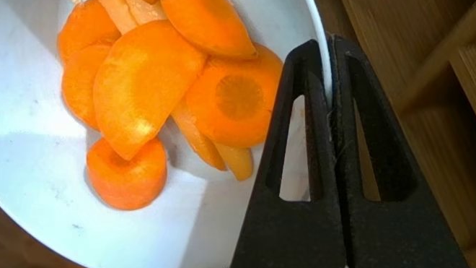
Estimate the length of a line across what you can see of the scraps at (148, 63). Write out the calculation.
Physical span: about 7.2 cm
Opposite edges: (60, 88), (249, 36)
Span in the image = sqrt((249 - 60)^2 + (88 - 36)^2) = 196 px
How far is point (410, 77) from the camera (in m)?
0.602
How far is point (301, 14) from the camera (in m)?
0.149
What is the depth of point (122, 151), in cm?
15.3
